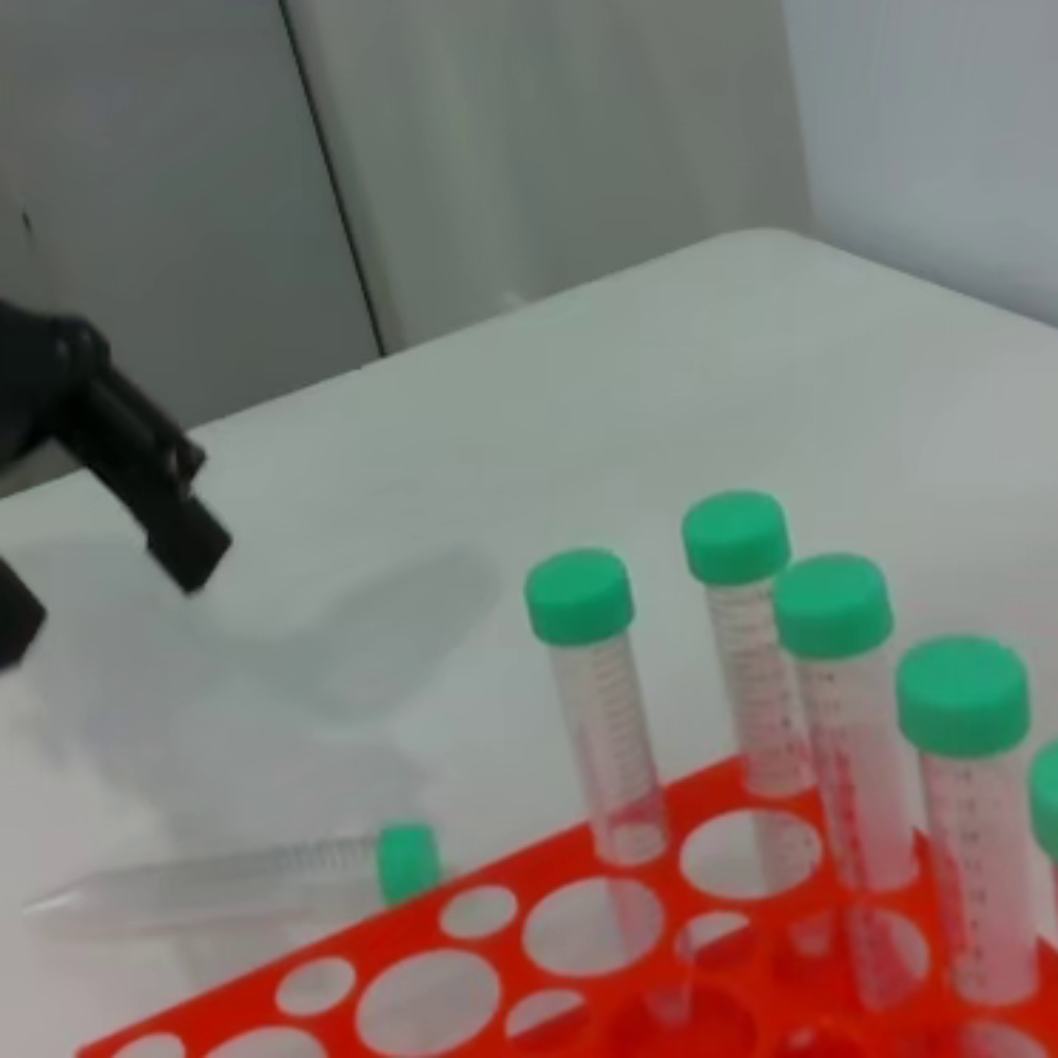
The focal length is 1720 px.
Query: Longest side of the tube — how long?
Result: I'd guess 0.116m.
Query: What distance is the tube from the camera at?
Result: The tube sits about 0.477m away.
